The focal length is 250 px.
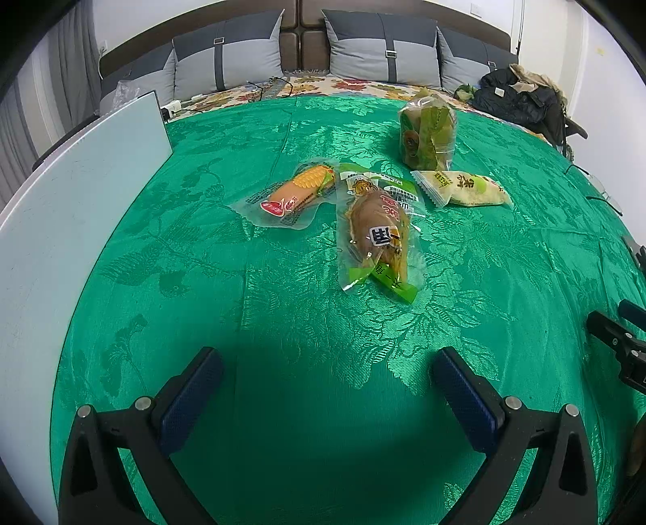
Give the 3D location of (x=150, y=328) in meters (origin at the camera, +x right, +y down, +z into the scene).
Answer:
(-0.104, 0.030, 0.118)

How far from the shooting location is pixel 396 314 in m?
0.126

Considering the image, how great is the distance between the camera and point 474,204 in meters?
0.175

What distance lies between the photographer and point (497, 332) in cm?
11.6

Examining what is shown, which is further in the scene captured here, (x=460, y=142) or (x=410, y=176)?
(x=460, y=142)

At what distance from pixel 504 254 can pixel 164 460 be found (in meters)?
0.215

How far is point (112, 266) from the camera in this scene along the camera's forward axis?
146 mm

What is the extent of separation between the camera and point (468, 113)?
0.389 meters

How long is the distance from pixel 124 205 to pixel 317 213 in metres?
0.202

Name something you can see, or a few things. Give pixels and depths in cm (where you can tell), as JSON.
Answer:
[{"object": "bed", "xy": [323, 121], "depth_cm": 28.9}, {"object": "padded headboard", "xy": [303, 45]}]

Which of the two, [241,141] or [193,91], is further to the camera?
[193,91]

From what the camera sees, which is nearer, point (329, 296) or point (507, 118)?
point (329, 296)

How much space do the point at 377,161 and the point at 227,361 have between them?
21.4 centimetres

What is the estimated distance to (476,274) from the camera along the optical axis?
0.140m

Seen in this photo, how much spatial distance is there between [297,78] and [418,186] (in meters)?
1.105

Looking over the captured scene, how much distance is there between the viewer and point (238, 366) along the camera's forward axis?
109 mm

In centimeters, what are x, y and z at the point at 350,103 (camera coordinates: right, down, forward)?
(4.2, -30.8, 35.9)

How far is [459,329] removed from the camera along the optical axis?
0.119 metres
